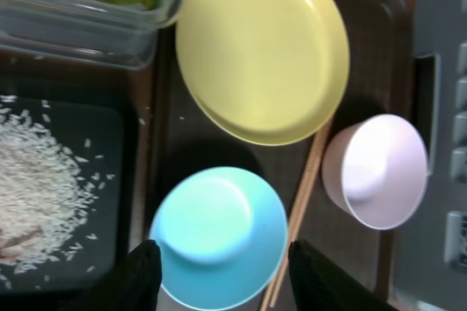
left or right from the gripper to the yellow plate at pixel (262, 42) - right
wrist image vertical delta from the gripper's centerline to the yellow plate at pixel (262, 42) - up: 46 mm
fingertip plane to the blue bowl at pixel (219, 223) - 151 mm
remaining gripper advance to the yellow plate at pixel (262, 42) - 237 mm
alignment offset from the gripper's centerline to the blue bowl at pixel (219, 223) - left: 3 mm / down: 113 mm
